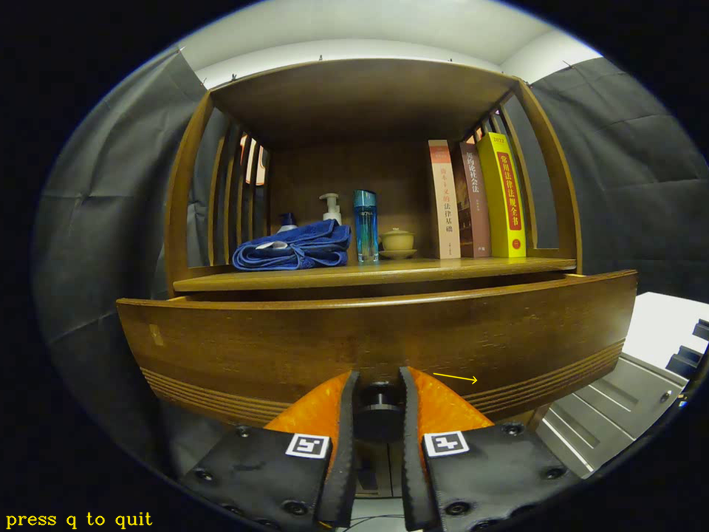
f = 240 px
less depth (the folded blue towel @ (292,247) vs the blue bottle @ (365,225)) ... the folded blue towel
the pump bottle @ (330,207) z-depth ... 60.4 cm
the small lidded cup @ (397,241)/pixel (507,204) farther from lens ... the small lidded cup @ (397,241)
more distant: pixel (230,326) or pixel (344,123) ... pixel (344,123)
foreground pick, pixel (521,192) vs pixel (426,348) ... pixel (426,348)
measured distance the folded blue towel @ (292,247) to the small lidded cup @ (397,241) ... 26.6 cm
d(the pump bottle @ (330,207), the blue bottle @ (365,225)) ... 11.2 cm
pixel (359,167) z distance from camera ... 63.0 cm
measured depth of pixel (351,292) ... 25.7 cm
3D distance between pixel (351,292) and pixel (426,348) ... 12.1 cm
